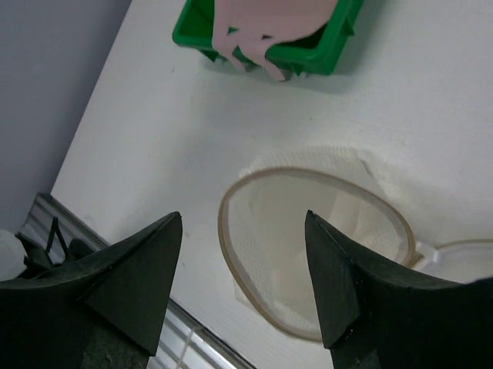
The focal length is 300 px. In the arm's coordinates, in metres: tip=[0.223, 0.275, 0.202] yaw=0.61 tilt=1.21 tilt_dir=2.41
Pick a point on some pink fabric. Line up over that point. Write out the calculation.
Pink fabric: at (286, 21)
Going straight down, the gripper lands at: (347, 245)
Error right in the picture ~ -0.040 m
Error up in the picture ~ 0.268 m
Picture right, in the arm's axes = (cos(yaw), sin(yaw)) = (cos(0.61), sin(0.61)) = (0.820, 0.573)
Picture up, in the arm's axes = (-sin(yaw), cos(yaw)) = (-0.573, 0.820)
Move = error right * picture right + error up * picture up = -0.040 * (0.820, 0.573) + 0.268 * (-0.573, 0.820) = (-0.186, 0.197) m
Goal = tip + move = (0.223, 0.275) + (-0.186, 0.197) = (0.037, 0.472) m
Length of the move = sqrt((-0.186)**2 + 0.197**2) = 0.271 m
Lined up before moving (within 0.02 m)? 0.271 >= 0.02, so no
